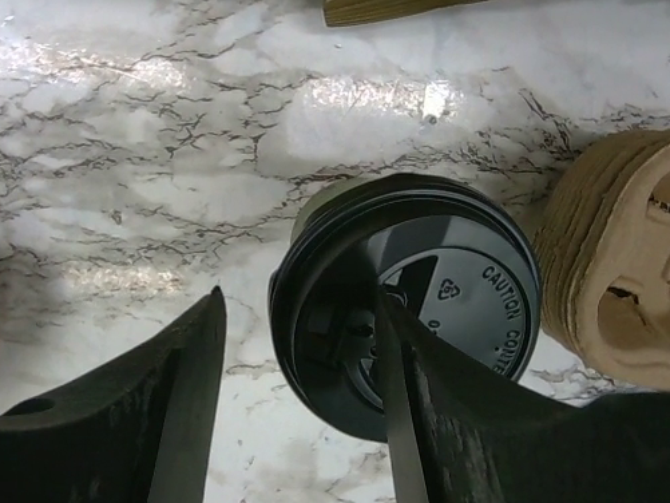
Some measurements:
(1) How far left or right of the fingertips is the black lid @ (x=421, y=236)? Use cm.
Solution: right by 3.4
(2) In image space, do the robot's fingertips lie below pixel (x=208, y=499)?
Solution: no
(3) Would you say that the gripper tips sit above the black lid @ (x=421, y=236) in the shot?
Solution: no
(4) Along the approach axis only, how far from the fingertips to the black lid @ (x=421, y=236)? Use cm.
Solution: 1.4
